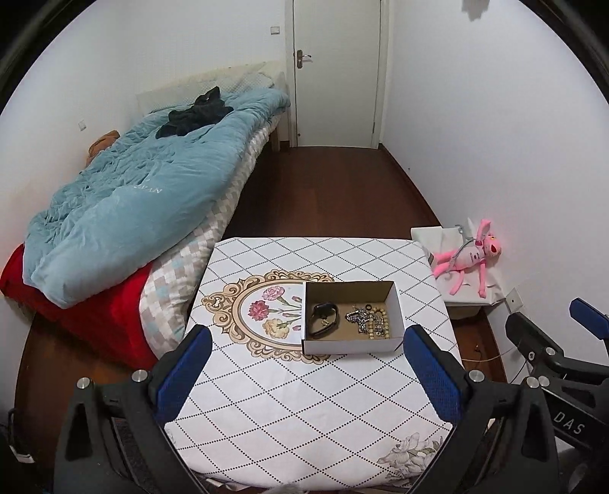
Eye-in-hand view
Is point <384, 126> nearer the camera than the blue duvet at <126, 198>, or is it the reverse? The blue duvet at <126, 198>.
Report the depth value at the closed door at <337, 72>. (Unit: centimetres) 164.9 cm.
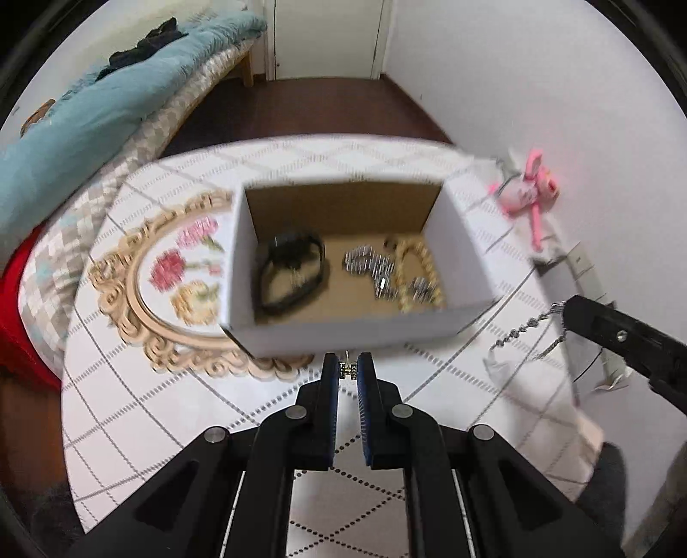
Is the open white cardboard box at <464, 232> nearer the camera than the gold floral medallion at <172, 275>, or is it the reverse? The open white cardboard box.
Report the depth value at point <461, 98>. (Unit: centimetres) 90.4 cm.
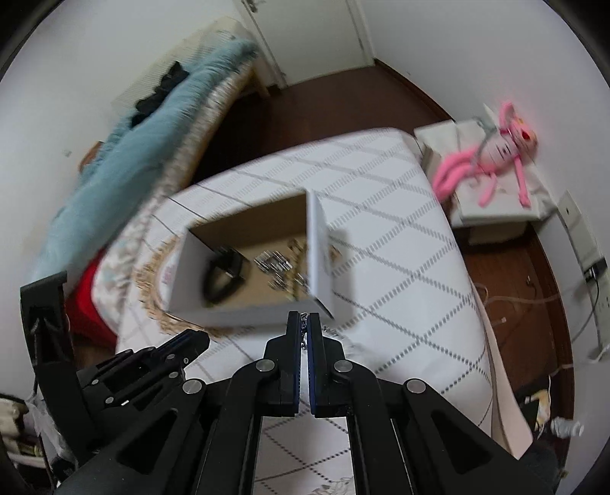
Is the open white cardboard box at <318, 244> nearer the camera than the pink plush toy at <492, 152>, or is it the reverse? The open white cardboard box.
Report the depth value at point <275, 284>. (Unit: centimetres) 28.1 cm.
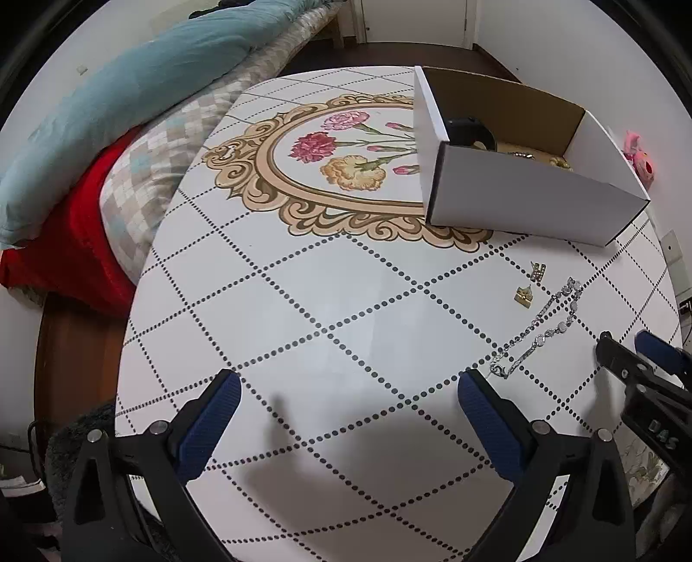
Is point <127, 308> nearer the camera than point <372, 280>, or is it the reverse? Point <372, 280>.
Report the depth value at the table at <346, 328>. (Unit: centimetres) 15.6 cm.
